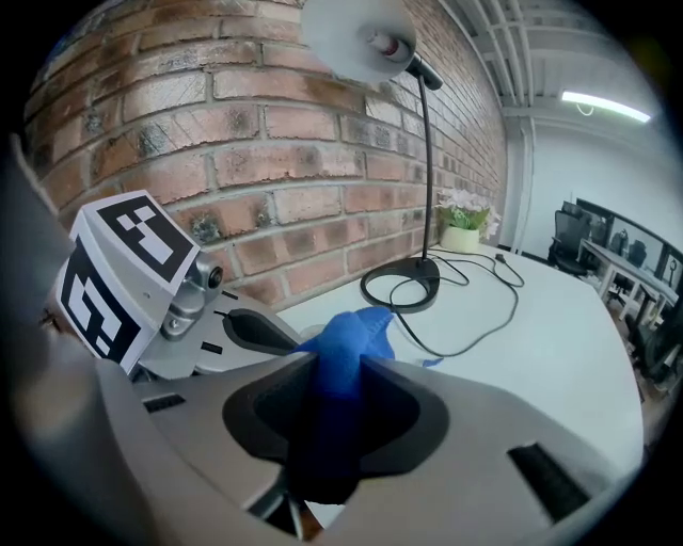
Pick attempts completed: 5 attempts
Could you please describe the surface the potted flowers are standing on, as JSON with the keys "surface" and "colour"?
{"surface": "table", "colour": "white"}
The spot at pixel (348, 338) is how far from the camera?
approximately 0.100 m
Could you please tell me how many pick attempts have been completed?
5 attempts
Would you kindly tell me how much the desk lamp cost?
Sorry, I can't tell from the photo.
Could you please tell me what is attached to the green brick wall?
The brick wall is actually reddish-brown rather than green, and I don't see anything clearly attached to it.
how about the surface at (340, 349), is it farther than 0.2 m from the camera
no
